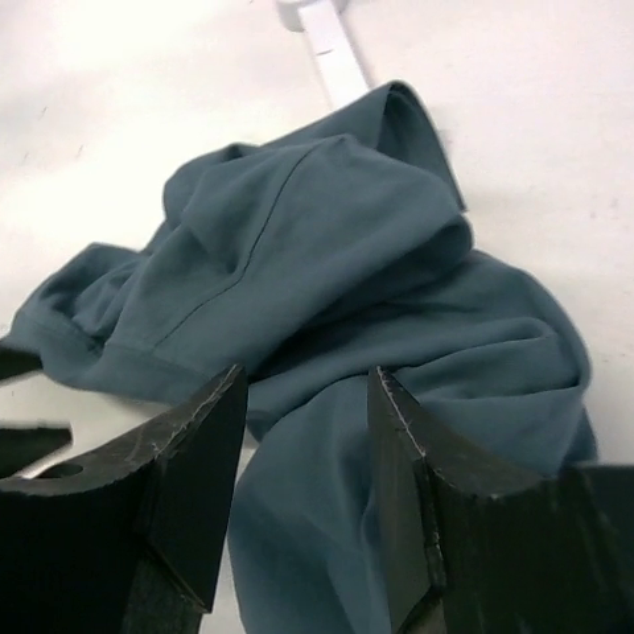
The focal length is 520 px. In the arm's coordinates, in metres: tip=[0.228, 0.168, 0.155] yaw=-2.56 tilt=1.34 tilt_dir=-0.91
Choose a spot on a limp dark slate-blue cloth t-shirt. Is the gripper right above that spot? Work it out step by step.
Limp dark slate-blue cloth t-shirt: at (311, 258)
Going straight down, the gripper lands at: (356, 424)
Error right in the image ≈ -0.015 m
Error up in the image ≈ 0.070 m
Image right, in the arm's axes = (cos(yaw), sin(yaw)) = (cos(-2.56), sin(-2.56)) = (-0.836, -0.549)
Image up, in the arm's axes = (-sin(yaw), cos(yaw)) = (0.549, -0.836)
Move = error right * image right + error up * image up = -0.015 * (-0.836, -0.549) + 0.070 * (0.549, -0.836) = (0.051, -0.050) m
New position = tip + move = (0.228, 0.168) + (0.051, -0.050) = (0.279, 0.118) m
Distance to move = sqrt(0.051^2 + (-0.050)^2) = 0.071 m
Lined up (within 0.02 m)? 0.071 >= 0.02, so no
